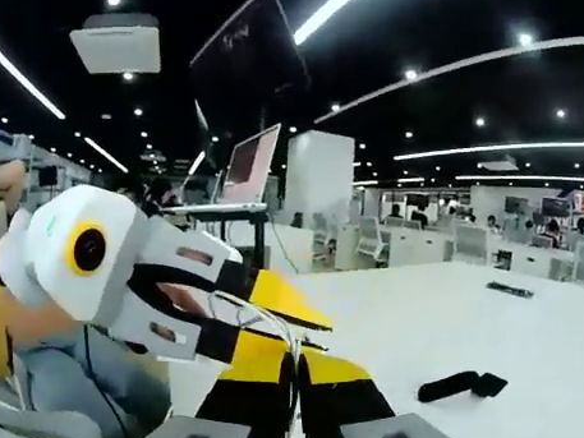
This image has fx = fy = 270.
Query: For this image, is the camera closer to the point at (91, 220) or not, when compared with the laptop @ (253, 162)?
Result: yes
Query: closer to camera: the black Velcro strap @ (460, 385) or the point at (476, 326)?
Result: the black Velcro strap @ (460, 385)
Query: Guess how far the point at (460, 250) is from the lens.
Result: approx. 87.2 inches
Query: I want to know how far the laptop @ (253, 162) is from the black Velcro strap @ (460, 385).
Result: approx. 30.8 inches
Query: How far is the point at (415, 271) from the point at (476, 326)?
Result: approx. 19.4 inches
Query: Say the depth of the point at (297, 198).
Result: approx. 203.4 inches
